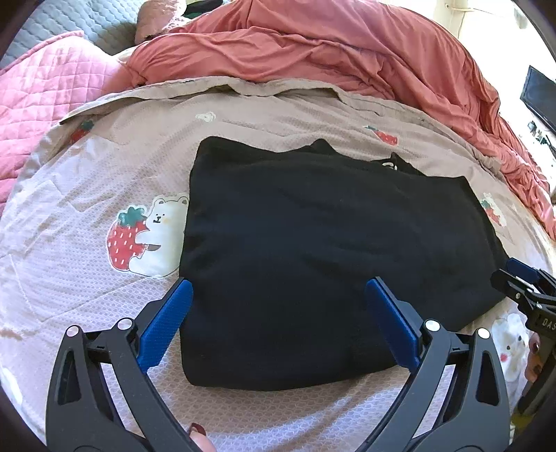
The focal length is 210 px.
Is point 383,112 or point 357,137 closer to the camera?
point 357,137

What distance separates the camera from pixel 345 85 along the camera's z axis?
45.4 cm

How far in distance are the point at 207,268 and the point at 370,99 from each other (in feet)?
1.686

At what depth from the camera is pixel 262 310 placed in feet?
0.392

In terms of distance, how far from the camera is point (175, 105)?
31.8 cm

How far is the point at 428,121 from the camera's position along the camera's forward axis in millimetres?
415

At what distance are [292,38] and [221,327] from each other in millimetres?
561

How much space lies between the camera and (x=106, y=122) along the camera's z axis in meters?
0.255

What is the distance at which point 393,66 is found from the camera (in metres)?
0.405

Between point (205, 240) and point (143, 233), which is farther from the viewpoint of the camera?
point (143, 233)

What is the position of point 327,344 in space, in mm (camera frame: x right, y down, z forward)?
(31, 76, 115)

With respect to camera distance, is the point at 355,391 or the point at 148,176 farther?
the point at 148,176

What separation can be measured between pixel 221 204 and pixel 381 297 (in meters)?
0.132

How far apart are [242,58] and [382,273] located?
47.2 cm

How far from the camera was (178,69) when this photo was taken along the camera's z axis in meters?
0.363

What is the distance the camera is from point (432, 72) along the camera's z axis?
1.304 feet

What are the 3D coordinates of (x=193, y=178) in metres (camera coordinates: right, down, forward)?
(-0.076, -0.039, 0.180)

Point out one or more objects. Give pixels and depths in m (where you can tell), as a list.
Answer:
- printed bedspread [86,296]
- black garment [312,250]: 0.148 m
- rumpled coral quilt [330,51]: 0.388 m
